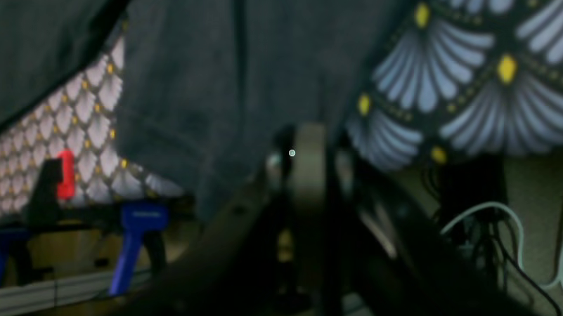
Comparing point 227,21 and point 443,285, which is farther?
point 227,21

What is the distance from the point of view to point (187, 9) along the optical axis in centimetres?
17.3

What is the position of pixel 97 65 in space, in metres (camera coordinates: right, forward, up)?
(-0.114, 0.259, 0.057)

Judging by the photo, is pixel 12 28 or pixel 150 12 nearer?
pixel 150 12

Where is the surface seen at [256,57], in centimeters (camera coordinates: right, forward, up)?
(-0.9, 14.4, 3.6)

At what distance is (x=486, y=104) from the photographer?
87 mm

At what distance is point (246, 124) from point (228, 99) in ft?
0.05

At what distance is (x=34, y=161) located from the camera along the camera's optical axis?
343mm

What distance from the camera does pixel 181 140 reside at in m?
0.18

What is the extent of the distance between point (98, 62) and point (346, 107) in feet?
0.66

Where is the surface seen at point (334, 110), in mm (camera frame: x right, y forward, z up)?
(17, 118, 14)

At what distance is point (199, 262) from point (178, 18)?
0.14 metres

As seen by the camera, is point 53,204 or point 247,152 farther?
point 53,204

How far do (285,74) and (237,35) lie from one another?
32 millimetres

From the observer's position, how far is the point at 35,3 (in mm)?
339

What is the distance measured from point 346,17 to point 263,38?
0.115ft

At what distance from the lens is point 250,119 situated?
144mm

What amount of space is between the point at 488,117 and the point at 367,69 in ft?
0.12

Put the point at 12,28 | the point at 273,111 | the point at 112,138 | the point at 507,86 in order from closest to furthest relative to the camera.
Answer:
the point at 507,86
the point at 273,111
the point at 112,138
the point at 12,28

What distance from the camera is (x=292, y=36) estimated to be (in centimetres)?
13.3

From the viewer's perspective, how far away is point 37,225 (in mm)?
271

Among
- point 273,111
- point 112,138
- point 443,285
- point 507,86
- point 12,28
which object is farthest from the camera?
point 12,28

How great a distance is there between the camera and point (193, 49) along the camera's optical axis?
0.17 m
